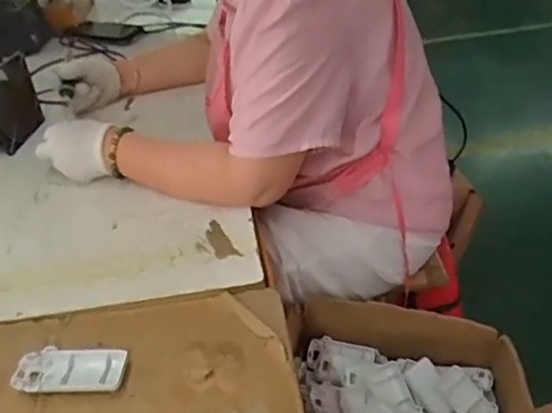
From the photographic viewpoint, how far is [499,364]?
2.538 feet

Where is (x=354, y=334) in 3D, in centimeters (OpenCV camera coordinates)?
(11.0, 17.9, 81.3)

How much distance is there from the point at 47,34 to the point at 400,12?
2.466ft

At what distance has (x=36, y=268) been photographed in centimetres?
68.6

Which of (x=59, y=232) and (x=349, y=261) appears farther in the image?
(x=349, y=261)

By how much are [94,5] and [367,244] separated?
3.150ft

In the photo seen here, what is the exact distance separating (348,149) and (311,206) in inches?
4.16

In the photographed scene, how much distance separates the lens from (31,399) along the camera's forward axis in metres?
0.543

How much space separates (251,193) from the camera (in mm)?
723

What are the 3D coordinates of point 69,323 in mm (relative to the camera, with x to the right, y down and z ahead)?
(-206, 118, 610)

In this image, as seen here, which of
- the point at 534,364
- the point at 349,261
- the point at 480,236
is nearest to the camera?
the point at 349,261

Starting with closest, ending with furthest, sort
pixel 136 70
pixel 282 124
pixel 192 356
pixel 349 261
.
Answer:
1. pixel 192 356
2. pixel 282 124
3. pixel 349 261
4. pixel 136 70

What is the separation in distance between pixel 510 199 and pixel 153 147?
141.0cm

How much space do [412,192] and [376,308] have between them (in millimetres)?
167

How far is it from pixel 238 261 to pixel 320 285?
177 mm

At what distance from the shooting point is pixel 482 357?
777mm

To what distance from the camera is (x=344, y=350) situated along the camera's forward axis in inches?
31.95

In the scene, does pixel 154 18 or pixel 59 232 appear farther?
pixel 154 18

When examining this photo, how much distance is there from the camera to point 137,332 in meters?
0.588

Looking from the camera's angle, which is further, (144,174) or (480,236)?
(480,236)

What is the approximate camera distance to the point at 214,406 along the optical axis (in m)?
0.528

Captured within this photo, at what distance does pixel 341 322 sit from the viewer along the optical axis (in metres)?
0.808

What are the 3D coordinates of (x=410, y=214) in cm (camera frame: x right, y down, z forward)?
(19.0, 1.1, 81.6)
